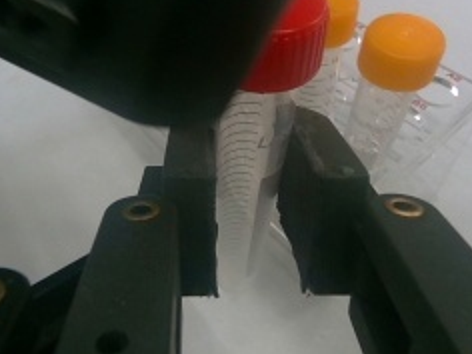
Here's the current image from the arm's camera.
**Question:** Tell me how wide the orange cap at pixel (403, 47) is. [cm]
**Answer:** Around 2.0cm

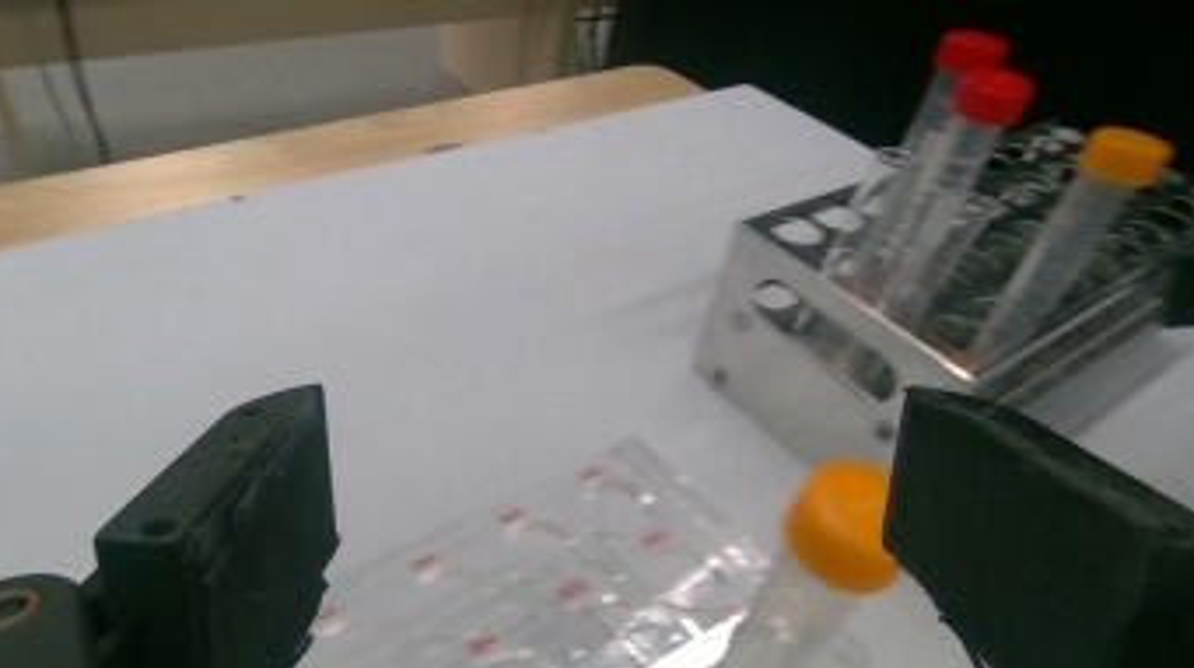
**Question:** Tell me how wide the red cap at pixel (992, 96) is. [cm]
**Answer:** Around 2.1cm

